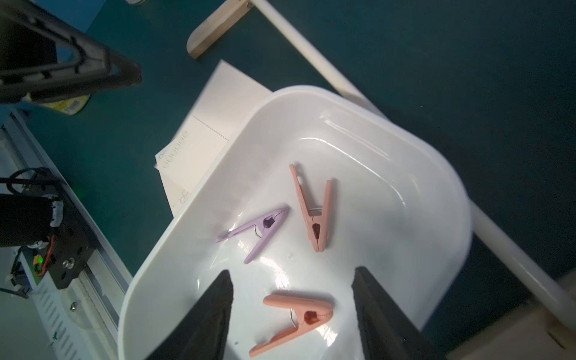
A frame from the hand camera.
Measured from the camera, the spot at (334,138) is 19.5 centimetres away.
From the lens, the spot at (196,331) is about 6.3 centimetres away.
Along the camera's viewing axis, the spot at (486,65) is 18.6 centimetres out.
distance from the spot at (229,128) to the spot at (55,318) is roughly 32.0 centimetres
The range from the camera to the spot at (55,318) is 25.8 centimetres.
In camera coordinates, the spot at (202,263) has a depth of 21.0 centimetres.
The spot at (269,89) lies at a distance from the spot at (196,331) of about 22.9 centimetres.
